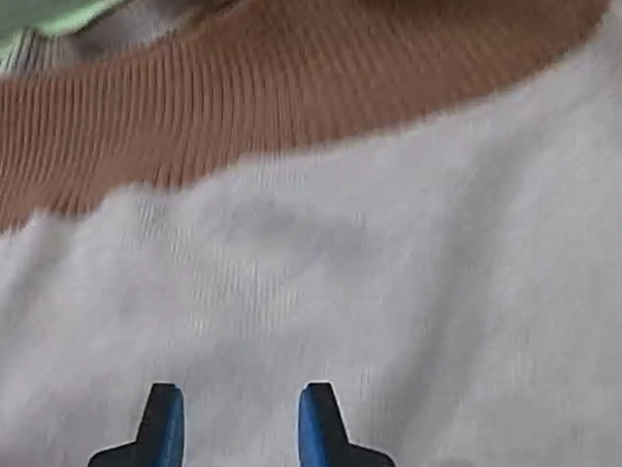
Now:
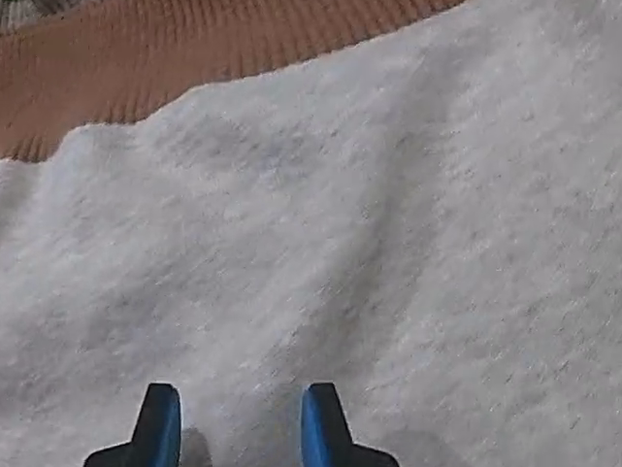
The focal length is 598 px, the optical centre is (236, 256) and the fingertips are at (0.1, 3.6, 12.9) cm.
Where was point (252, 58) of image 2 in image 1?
[304, 128]
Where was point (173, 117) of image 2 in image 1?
[221, 184]
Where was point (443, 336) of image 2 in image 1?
[490, 450]
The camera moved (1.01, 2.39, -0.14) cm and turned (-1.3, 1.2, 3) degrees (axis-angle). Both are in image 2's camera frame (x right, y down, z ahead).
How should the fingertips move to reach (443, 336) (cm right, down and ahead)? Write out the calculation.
In image 1: (490, 450)
Lens distortion: too large to triangulate
Estimated depth ≈ 12.4 cm
Right of the camera ≈ 4.5 cm
Down from the camera ≈ 1.7 cm
Offset = (right, down, depth) - fingertips = (4.5, 1.7, 12.4) - (0.1, 3.6, 12.9) = (4.4, -1.9, -0.5) cm
Would closing now pinch that exact spot? no
